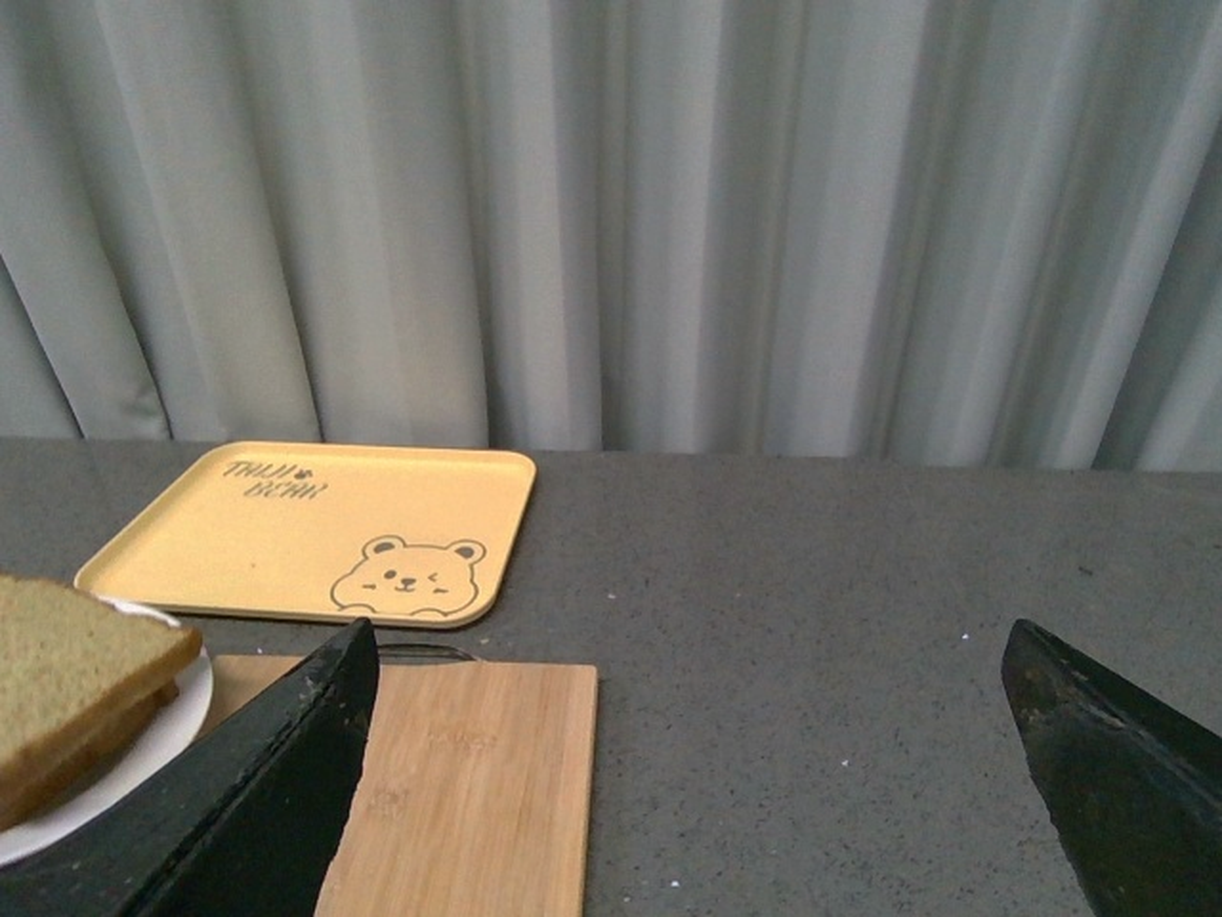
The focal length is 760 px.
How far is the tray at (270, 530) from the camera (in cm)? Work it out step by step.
Physical span ≈ 31.4 cm
Opposite edges: (127, 525), (512, 541)
Span in the image = √((512 − 127)² + (541 − 525)²) = 385 px
Distance = focal length × physical span / span in the image = 760 × 31.4 / 385 = 62.0 cm
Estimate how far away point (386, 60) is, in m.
0.556
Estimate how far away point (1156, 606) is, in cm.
53.2
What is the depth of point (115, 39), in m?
0.542
